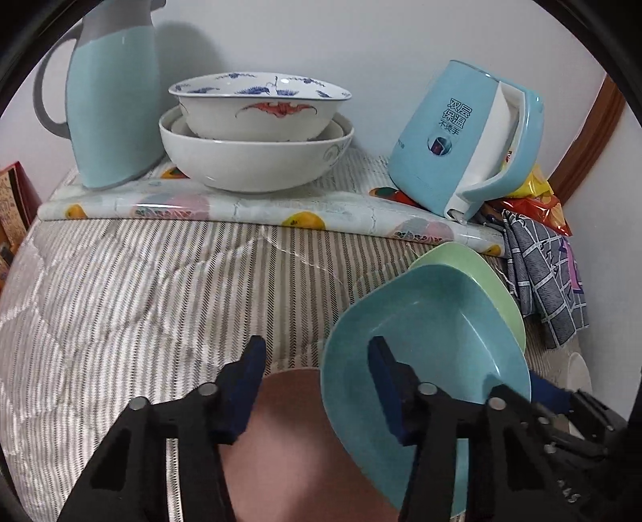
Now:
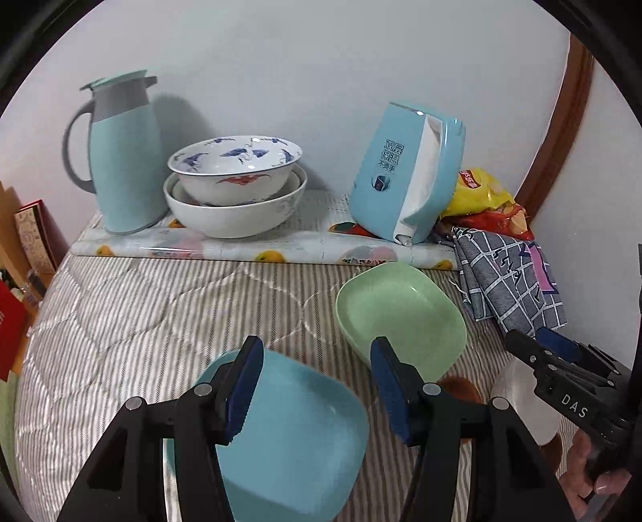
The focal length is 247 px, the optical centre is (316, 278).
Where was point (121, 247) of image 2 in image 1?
[97, 206]
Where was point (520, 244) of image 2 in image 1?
[559, 238]
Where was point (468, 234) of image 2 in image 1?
[520, 220]
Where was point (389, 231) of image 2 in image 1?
[440, 204]
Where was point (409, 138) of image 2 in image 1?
[478, 102]
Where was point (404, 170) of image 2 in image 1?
[469, 136]
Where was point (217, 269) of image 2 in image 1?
[228, 234]
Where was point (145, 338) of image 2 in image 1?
[124, 337]
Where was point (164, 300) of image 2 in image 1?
[151, 279]
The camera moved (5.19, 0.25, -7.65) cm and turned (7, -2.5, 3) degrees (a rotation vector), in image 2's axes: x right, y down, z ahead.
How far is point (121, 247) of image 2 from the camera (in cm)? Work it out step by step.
In image 1: (97, 206)
Lens distortion: too large to triangulate
Depth ≈ 25.7 cm
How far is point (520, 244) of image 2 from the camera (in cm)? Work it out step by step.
In image 1: (559, 238)
Lens distortion: too large to triangulate
Depth ≈ 31.1 cm
